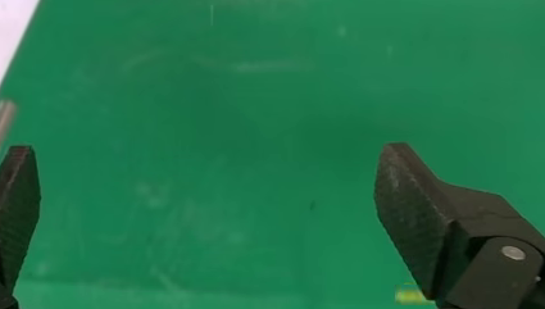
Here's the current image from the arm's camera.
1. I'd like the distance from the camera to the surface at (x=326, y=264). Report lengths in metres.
Around 0.347 metres.
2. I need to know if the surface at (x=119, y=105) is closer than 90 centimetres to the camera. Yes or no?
Yes.
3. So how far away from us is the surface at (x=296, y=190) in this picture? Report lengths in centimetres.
Around 37.9 centimetres.
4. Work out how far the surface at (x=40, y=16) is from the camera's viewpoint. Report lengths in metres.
Around 0.487 metres.
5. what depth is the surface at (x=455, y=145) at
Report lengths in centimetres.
Around 40.1 centimetres.
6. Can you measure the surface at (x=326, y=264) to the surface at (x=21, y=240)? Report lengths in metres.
Around 0.239 metres.
